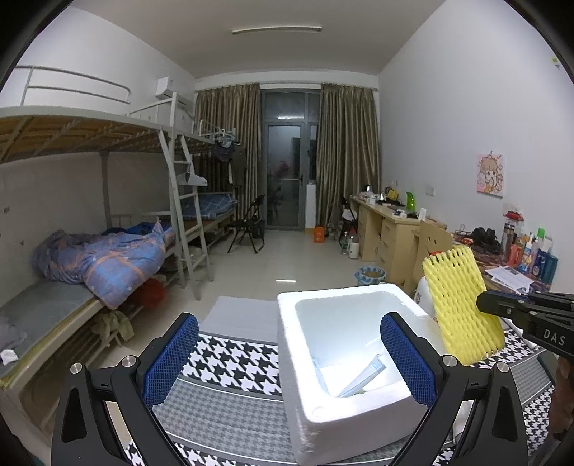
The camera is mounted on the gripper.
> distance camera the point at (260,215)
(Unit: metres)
4.0 metres
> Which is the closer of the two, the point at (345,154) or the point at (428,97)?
The point at (428,97)
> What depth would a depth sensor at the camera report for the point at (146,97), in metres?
2.0 metres
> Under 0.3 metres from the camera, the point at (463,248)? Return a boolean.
True
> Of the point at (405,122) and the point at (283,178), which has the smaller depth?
The point at (405,122)
